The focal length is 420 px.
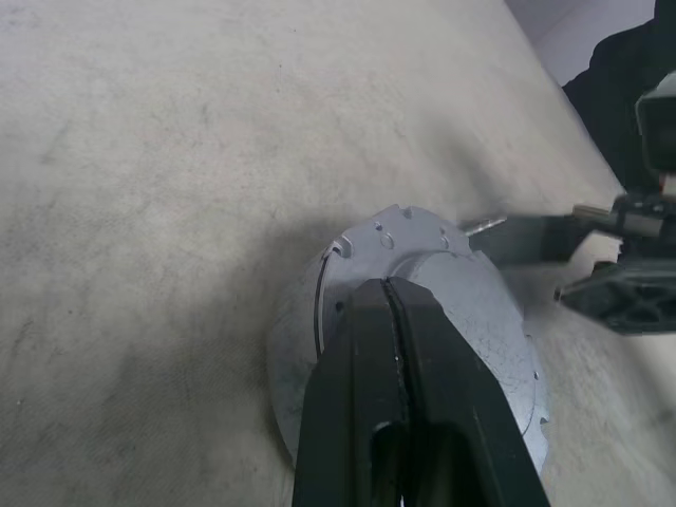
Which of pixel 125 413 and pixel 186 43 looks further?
pixel 186 43

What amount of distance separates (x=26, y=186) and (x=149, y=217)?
28mm

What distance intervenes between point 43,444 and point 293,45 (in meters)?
0.182

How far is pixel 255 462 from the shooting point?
98 mm

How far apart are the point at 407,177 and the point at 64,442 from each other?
0.166 m

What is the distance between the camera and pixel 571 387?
0.202 meters

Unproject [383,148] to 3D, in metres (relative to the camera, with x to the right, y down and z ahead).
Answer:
(0.022, -0.052, 0.201)

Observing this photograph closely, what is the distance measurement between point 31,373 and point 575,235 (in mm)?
223

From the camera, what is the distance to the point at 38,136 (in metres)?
0.106

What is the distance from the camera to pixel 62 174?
106 mm

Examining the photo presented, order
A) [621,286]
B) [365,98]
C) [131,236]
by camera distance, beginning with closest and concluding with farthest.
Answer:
[131,236] → [621,286] → [365,98]

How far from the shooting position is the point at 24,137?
10.4 cm

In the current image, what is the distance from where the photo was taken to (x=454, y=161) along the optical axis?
24.1 cm

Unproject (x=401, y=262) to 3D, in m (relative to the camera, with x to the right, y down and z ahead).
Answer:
(0.018, 0.002, 0.117)

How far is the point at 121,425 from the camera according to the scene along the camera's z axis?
0.286 feet

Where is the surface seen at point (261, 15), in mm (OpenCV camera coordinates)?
(-35, -111, 191)

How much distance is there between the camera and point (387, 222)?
4.74 inches

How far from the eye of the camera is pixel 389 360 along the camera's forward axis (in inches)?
2.61

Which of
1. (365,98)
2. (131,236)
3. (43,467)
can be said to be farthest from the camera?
(365,98)

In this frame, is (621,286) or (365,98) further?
(365,98)

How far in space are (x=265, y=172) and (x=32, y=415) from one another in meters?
0.097

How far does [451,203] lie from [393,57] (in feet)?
0.351
